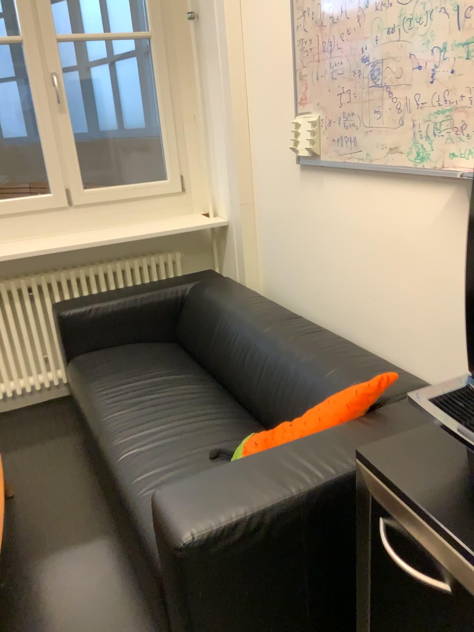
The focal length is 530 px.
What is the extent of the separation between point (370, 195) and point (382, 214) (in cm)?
8

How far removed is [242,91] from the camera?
2.26m

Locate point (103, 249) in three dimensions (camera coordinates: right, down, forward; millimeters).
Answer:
(-678, -306, 2701)

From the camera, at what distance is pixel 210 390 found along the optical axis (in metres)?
2.10

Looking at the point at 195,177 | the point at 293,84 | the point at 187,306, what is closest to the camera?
the point at 293,84

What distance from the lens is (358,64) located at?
152cm

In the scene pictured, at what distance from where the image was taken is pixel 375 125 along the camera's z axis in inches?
59.0

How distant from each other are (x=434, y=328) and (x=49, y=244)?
1879 mm

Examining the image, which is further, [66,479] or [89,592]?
[66,479]

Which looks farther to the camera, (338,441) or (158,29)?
(158,29)

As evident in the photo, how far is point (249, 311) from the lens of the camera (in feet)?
7.20

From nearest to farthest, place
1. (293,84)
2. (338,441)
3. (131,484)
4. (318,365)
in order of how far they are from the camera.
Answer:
(338,441)
(131,484)
(318,365)
(293,84)

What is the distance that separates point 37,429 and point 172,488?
1.73 metres

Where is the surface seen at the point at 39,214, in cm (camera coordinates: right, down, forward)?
(-101, -49, 271)

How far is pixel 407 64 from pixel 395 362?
33.8 inches

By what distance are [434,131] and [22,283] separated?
204 centimetres

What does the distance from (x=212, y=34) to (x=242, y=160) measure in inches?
25.5

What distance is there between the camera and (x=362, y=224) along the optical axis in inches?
66.3

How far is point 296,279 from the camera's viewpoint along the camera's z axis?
2184 millimetres

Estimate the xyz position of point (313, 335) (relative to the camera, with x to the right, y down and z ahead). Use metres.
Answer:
(0.28, 0.10, 1.90)

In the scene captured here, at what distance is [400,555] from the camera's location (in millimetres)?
775

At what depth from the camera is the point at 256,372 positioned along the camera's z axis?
189 cm

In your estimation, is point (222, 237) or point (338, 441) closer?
point (338, 441)
